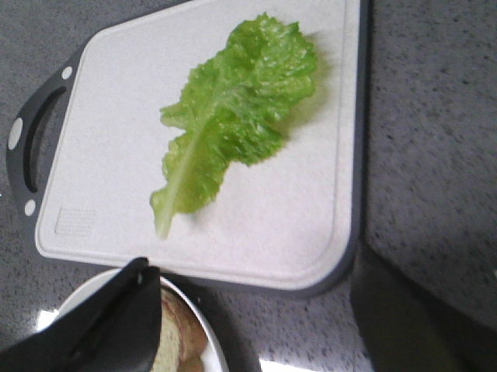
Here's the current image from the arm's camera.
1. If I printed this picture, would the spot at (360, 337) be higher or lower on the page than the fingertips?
lower
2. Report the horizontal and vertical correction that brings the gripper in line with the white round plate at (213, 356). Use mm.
left by 23 millimetres, down by 111 millimetres
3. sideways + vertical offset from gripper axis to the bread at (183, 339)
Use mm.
left by 41 millimetres, down by 100 millimetres
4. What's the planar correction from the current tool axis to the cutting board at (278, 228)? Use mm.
right by 16 millimetres, down by 43 millimetres
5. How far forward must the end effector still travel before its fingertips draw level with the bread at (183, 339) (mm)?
82 millimetres
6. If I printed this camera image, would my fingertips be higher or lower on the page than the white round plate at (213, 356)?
higher
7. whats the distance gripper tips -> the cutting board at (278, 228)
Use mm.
124 millimetres
